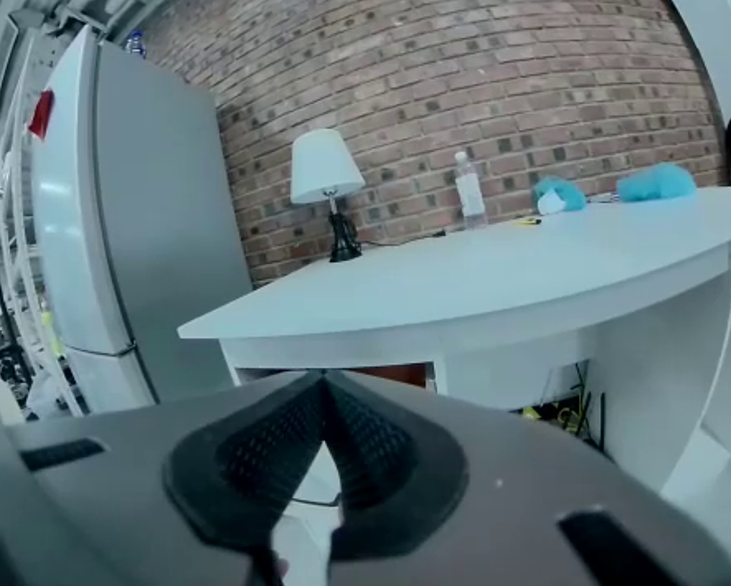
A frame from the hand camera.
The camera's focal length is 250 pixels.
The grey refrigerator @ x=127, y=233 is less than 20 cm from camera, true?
nope
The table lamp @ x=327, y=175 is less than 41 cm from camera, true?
nope
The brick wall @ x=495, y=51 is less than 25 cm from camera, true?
nope
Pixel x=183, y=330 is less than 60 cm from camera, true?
yep
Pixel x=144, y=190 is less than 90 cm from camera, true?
yep
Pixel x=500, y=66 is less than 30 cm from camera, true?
nope
